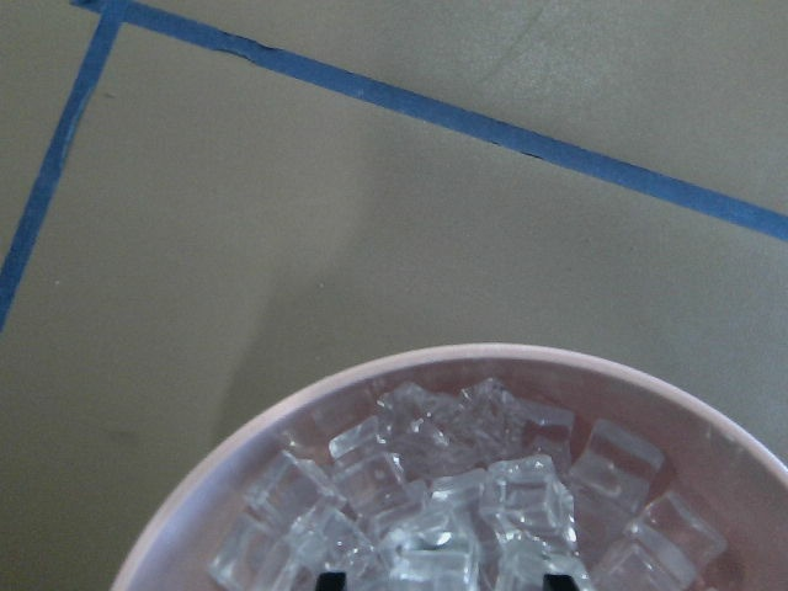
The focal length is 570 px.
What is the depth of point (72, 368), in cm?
24.1
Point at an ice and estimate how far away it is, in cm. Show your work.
Location: (526, 501)
Edge pixels: (482, 502), (571, 502)
Size in the image = 571 - 482 = 89 px
Physical size ≈ 2.9 cm
Depth = focal length × physical size / size in the image = 570 × 2.9 / 89 = 18.6 cm
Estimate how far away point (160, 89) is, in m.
0.246
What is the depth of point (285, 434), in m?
0.168
